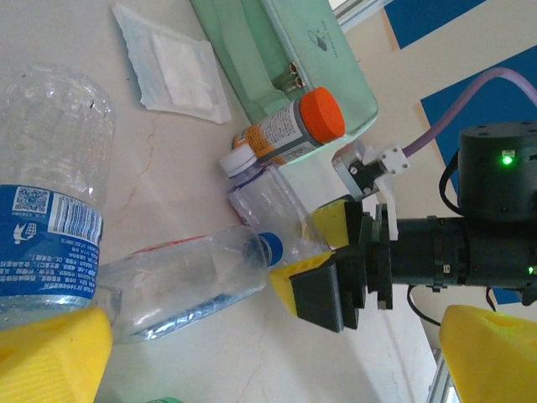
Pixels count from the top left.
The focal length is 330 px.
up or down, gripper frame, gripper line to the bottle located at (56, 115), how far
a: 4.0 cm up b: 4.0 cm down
a: 4.0 cm up
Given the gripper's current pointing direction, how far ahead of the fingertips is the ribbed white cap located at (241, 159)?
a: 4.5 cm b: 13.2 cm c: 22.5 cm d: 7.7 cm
c: 22.5 cm
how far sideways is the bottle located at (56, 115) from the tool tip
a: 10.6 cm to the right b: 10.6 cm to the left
b: 10.6 cm to the left
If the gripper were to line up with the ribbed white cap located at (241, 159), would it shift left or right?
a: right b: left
b: left
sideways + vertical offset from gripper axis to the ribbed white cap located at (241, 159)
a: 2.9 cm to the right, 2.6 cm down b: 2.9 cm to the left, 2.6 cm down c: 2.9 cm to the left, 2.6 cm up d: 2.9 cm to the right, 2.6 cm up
b: 2.9 cm to the left, 2.6 cm down
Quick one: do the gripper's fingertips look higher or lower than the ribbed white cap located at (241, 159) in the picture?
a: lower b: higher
a: lower
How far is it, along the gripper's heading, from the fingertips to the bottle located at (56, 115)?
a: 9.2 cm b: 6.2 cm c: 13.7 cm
a: 9.2 cm
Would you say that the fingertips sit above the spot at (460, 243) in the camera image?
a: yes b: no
b: no
